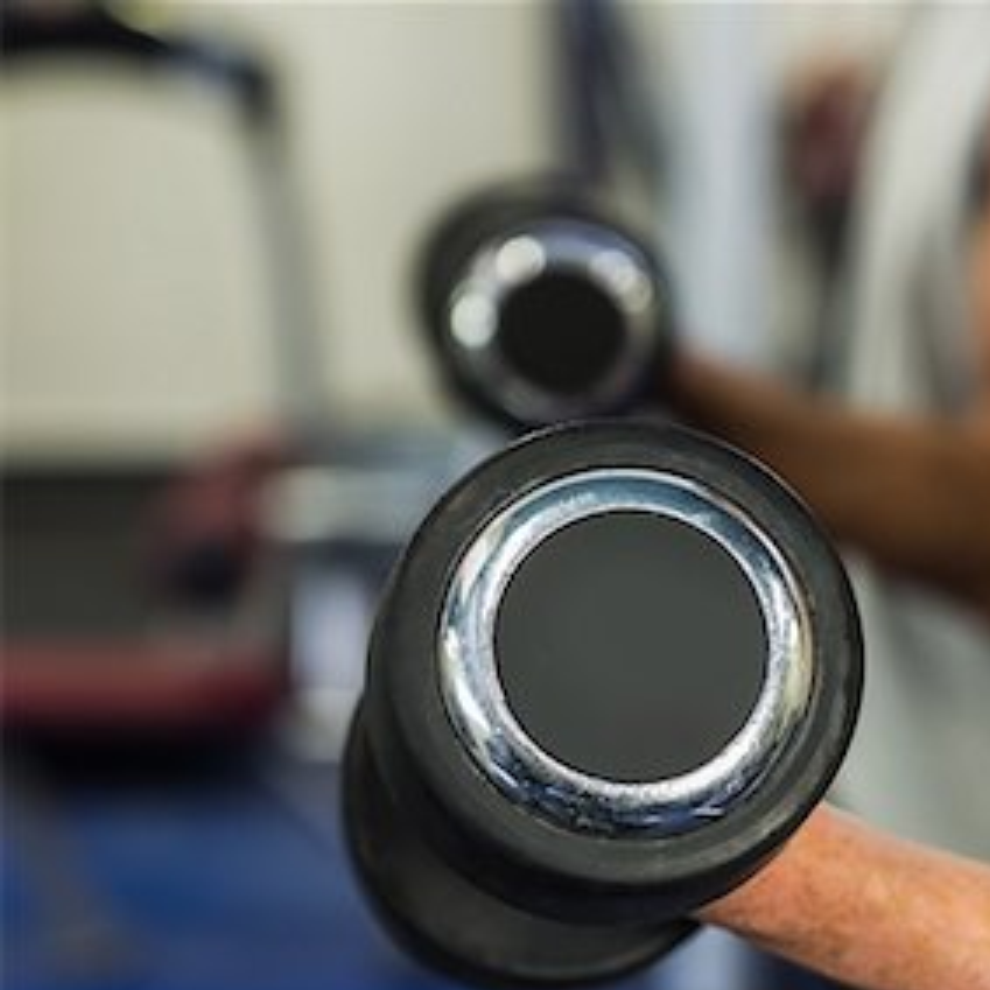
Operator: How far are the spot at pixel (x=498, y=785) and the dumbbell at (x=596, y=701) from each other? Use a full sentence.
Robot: distance from the spot at pixel (x=498, y=785) to the dumbbell at (x=596, y=701) is roughly 5.0 cm
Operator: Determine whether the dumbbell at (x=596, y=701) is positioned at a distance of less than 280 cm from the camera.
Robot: Yep.
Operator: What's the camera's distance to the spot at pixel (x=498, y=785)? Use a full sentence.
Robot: The distance from the camera to the spot at pixel (x=498, y=785) comes out to 111.6 cm.
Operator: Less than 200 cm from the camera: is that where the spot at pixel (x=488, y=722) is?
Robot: Yep.
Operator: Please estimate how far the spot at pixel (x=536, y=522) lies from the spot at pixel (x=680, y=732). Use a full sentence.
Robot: The distance from the spot at pixel (x=536, y=522) to the spot at pixel (x=680, y=732) is 7.7 cm.
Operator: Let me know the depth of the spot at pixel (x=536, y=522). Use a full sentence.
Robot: The spot at pixel (x=536, y=522) lies at roughly 114.2 cm from the camera.
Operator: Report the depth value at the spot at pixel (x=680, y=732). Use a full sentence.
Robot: The spot at pixel (x=680, y=732) has a depth from the camera of 114.0 cm.
